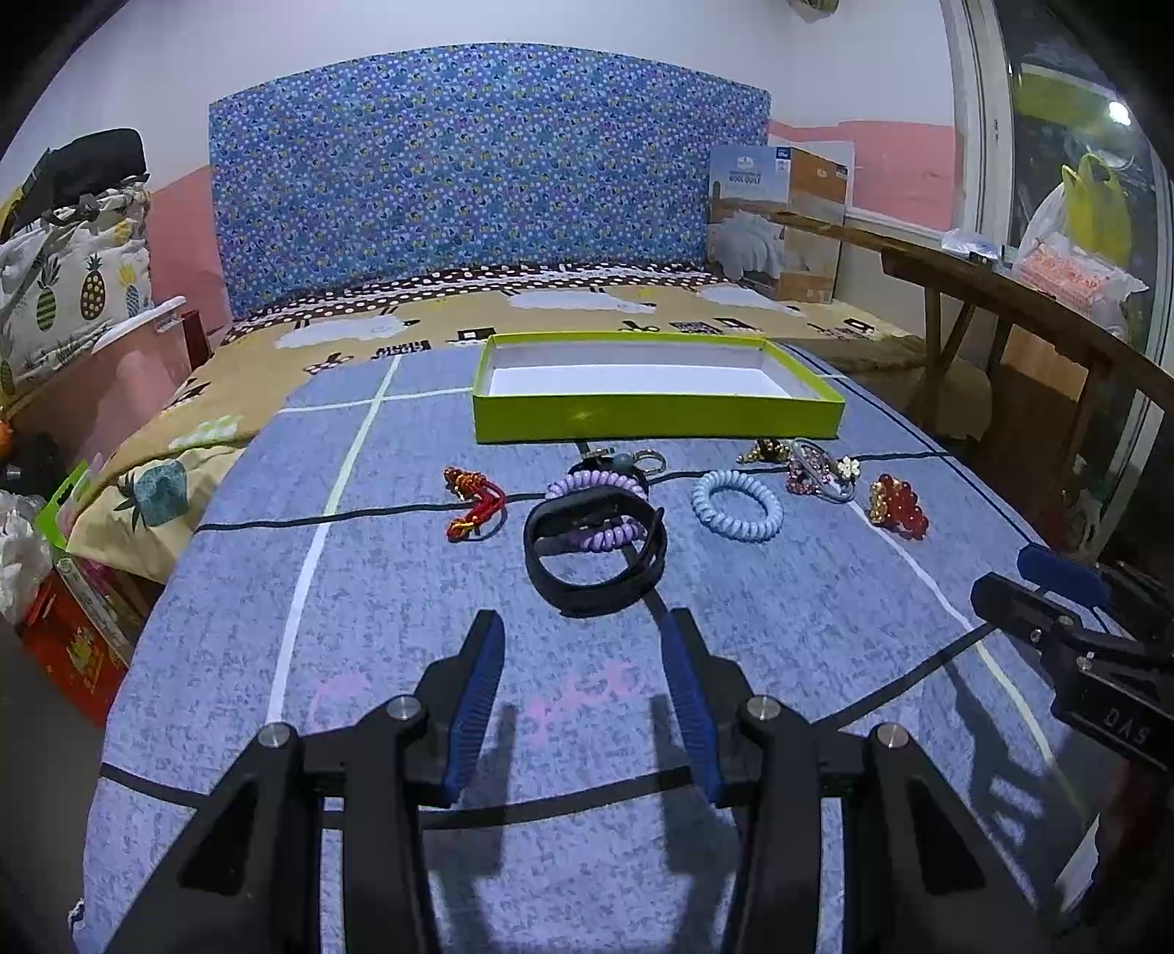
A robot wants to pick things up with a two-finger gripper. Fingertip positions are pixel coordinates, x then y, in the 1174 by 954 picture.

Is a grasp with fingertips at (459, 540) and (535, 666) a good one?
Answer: No

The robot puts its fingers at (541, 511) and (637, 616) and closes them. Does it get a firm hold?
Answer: Yes

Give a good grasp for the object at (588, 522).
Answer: [[503, 539], [691, 562]]

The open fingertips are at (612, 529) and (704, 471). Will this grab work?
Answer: No

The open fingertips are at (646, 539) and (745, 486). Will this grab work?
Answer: No

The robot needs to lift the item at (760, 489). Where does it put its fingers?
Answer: [[682, 532], [768, 480]]

